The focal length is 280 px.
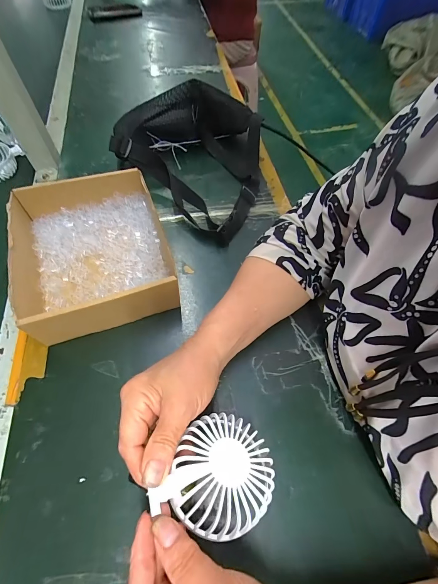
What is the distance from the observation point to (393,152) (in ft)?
0.780

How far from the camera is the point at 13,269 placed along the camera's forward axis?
316 millimetres

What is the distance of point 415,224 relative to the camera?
0.754 feet

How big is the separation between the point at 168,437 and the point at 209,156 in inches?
19.24

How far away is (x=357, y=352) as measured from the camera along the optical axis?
287mm

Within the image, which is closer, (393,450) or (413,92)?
(393,450)

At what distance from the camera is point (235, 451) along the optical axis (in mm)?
231

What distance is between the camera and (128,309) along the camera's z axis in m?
0.331

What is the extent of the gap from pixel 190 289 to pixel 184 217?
13.5 centimetres

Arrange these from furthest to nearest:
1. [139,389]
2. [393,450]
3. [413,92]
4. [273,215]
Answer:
1. [413,92]
2. [273,215]
3. [393,450]
4. [139,389]

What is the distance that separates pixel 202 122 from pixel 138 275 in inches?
13.31

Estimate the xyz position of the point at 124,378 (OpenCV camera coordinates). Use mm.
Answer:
(-111, 101, 328)

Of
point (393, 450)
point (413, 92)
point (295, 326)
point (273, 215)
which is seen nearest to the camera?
point (393, 450)

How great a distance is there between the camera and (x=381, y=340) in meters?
0.270

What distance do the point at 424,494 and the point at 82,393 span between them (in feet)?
1.112

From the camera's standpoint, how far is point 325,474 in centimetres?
28.6

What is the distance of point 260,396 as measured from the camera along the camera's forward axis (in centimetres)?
32.6

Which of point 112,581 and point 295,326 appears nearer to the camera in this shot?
point 112,581

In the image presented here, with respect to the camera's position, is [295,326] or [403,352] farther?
[295,326]

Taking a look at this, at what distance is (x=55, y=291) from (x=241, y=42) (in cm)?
127.1

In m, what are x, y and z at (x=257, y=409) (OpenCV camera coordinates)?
(0.044, 0.134, 0.320)

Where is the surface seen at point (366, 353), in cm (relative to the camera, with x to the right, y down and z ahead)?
(14.7, 6.1, 28.0)
